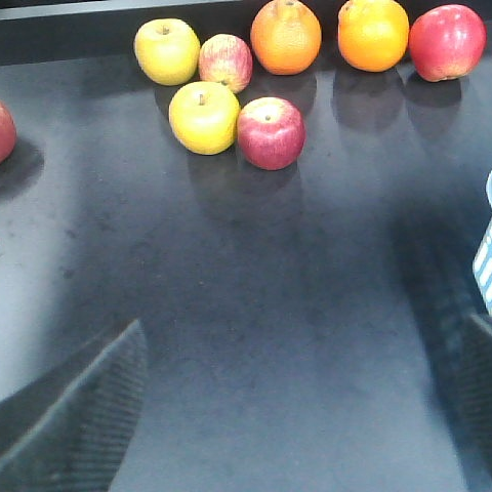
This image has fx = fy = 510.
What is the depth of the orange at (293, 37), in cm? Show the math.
Physical span ≈ 8.9 cm
Edges: (251, 37), (321, 37)
Apparent span = 321 - 251 = 70 px
Distance = focal length · physical span / apparent span = 510 · 8.9 / 70 = 64.8 cm
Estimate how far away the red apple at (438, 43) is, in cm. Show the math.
Physical span ≈ 9.3 cm
Edges: (408, 48), (486, 36)
Apparent span = √((486 - 408)² + (48 - 36)²) = 79 px
Distance = focal length · physical span / apparent span = 510 · 9.3 / 79 = 60.0 cm
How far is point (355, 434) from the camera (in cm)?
43.1
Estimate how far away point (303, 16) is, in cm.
63.2
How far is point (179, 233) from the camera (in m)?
0.541
